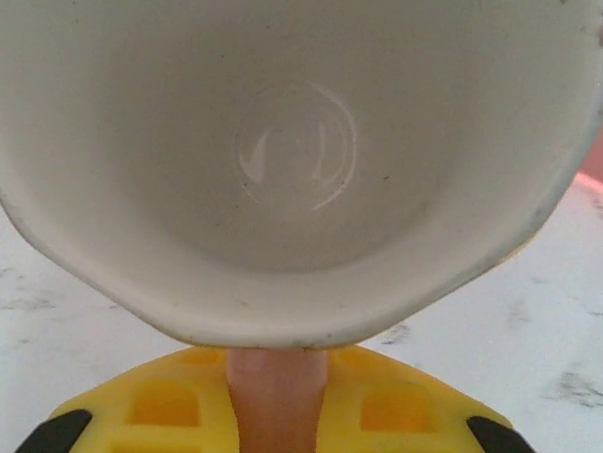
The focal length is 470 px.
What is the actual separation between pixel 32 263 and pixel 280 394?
0.551 feet

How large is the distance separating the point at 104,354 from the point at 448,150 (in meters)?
0.170

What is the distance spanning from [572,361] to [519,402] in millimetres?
32

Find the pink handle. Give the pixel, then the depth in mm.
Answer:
(276,381), 71 mm

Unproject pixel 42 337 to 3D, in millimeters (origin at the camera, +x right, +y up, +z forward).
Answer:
(-110, -47, 193)

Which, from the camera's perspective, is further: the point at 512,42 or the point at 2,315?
the point at 2,315

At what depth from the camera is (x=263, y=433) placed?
0.072 meters

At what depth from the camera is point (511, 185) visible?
65mm

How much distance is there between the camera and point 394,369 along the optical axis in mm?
78

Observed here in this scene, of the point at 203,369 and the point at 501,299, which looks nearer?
the point at 203,369

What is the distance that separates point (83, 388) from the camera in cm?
19.4

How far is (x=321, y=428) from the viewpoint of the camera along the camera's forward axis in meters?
0.063

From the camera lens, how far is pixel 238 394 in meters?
0.071

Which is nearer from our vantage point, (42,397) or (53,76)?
(53,76)

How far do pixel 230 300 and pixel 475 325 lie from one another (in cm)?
18.6

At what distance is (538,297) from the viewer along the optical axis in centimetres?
22.5

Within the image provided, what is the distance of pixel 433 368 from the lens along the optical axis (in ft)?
0.707

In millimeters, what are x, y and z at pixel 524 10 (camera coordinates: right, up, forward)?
(32, 31, 69)
